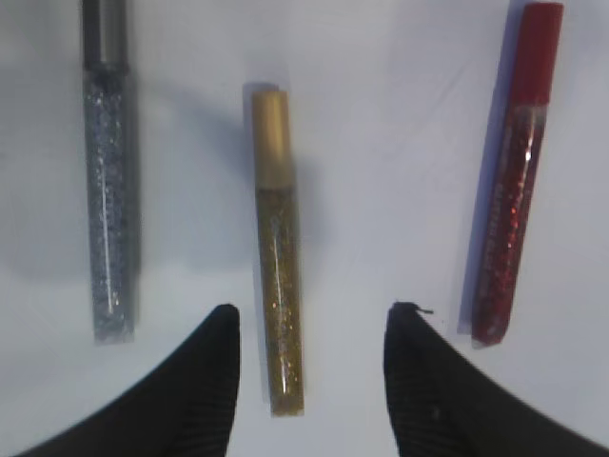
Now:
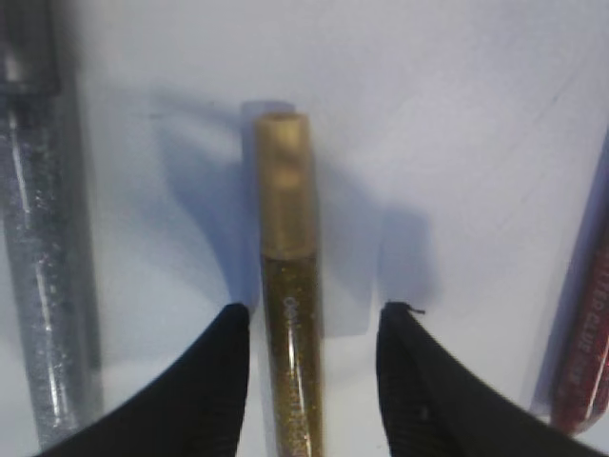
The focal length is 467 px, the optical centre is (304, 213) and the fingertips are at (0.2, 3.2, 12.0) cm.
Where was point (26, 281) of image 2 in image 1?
[98, 200]
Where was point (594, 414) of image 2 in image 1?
[501, 321]
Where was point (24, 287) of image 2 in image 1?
[96, 204]
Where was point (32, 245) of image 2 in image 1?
[105, 173]
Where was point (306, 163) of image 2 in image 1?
[285, 125]
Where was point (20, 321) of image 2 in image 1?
[90, 231]
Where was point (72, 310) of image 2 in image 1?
[126, 225]
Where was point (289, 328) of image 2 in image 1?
[274, 240]
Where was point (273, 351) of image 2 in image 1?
[263, 260]
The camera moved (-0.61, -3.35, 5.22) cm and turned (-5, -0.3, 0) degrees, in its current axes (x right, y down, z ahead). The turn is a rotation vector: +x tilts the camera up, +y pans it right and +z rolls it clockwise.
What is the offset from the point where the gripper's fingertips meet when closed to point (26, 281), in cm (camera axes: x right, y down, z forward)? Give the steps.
Same point in image 1: (98, 200)
Lens distortion: small
With the camera's turn undone = (98, 200) rotated by (5, 0.3, 0) degrees = (100, 159)
Disparity in y = 159 - 281 = -122 px
Pixels from centre = 159 - 213 = -54 px
Depth = (focal length * move down - pixels from centre * move ahead) / disparity = (467 * (-3.35) - (-54) * 5.22) / (-122) = (-1564.45 - (-281.88)) / (-122) = -1282.57 / (-122) = 10.5 cm
Right of the camera = (x - centre x) * depth / focal length = (26 - 304) * 10.5 / 467 = -6.3 cm
Down from the camera = (y - centre y) * depth / focal length = (281 - 213) * 10.5 / 467 = 1.5 cm
Offset = (right, down, depth) - fingertips = (-6.3, 1.5, 10.5) - (0.2, 3.2, 12.0) = (-6.5, -1.7, -1.5) cm
Between the fingers? no
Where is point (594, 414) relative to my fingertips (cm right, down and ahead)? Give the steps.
Same point in image 1: (501, 321)
Lens distortion: small
With the camera's turn undone = (501, 321) rotated by (5, 0.3, 0) degrees = (501, 279)
Disparity in y = 279 - 414 = -135 px
Pixels from centre = 279 - 213 = 66 px
Depth = (focal length * move down - pixels from centre * move ahead) / disparity = (467 * (-3.35) - 66 * 5.22) / (-135) = (-1564.45 - 344.52) / (-135) = -1908.97 / (-135) = 14.1 cm
Right of the camera = (x - centre x) * depth / focal length = (594 - 304) * 14.1 / 467 = 8.8 cm
Down from the camera = (y - centre y) * depth / focal length = (414 - 213) * 14.1 / 467 = 6.1 cm
Offset = (right, down, depth) - fingertips = (8.8, 6.1, 14.1) - (0.2, 3.2, 12.0) = (8.6, 2.9, 2.1) cm
Between the fingers? no
